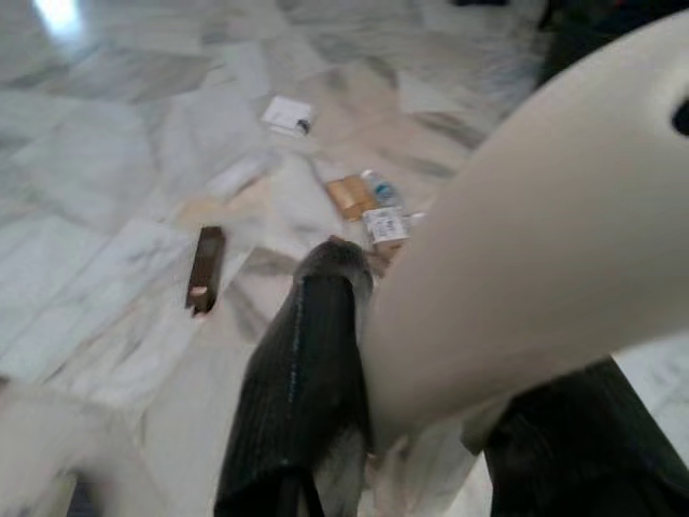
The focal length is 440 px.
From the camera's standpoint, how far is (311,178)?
112.9cm

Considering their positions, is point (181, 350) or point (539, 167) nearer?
point (539, 167)

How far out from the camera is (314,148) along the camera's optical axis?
47.47 inches

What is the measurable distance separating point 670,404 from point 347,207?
749mm

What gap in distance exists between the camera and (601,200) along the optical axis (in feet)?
0.203

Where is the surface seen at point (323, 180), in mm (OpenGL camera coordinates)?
(-55, 186, -1127)

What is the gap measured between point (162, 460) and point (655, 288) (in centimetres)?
82.7

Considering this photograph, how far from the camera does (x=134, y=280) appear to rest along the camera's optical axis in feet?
3.051

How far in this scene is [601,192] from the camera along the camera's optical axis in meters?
0.062

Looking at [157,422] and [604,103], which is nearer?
[604,103]

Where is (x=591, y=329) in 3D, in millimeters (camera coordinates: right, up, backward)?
(39, -12, -69)

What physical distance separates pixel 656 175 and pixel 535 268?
20mm

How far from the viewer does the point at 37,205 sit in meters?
1.051

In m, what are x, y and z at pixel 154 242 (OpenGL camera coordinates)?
(-0.432, 0.021, -0.989)

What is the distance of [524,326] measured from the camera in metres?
0.072

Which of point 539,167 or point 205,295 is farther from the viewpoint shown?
point 205,295

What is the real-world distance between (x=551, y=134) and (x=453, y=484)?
0.229 feet

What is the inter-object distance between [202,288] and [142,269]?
17.9cm

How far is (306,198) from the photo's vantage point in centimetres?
108.5

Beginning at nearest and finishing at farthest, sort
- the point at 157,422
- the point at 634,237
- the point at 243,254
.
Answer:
the point at 634,237 < the point at 157,422 < the point at 243,254

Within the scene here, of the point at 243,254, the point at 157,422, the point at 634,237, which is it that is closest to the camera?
the point at 634,237

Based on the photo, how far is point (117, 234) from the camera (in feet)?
3.285
